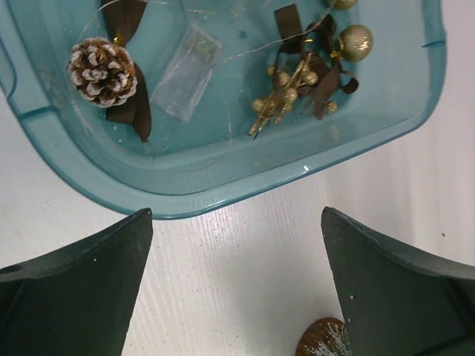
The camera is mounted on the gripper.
After trading the spots of the ribbed gold ball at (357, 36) and the pine cone, which way would the pine cone have moved in the picture, right or left?
Answer:
Right
Measuring horizontal pixel position from the image's left edge, is the pine cone farther from that edge than the ribbed gold ball?
Answer:
No
Of the statements the pine cone is nearer or the ribbed gold ball is nearer, regarding closeness to the lens, which one is an error?
Answer:
The ribbed gold ball is nearer
Consider two claims. First: the ribbed gold ball is farther from the lens than the pine cone. Second: the pine cone is farther from the lens than the ribbed gold ball. Which one is wrong, the first claim or the second claim?
Answer:
The second claim
